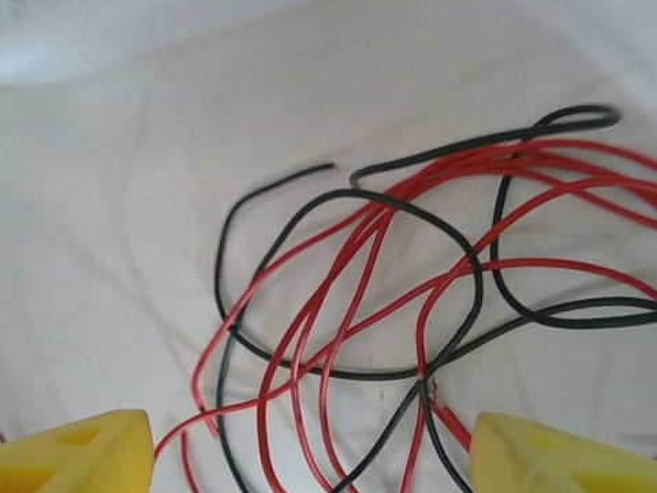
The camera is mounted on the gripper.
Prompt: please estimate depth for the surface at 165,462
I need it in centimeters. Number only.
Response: 28.6

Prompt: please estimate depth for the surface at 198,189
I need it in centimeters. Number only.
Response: 27.4

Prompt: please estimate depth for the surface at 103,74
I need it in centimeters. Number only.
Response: 30.2

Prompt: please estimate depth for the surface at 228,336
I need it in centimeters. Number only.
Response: 26.7

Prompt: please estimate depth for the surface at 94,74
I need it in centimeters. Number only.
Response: 30.6

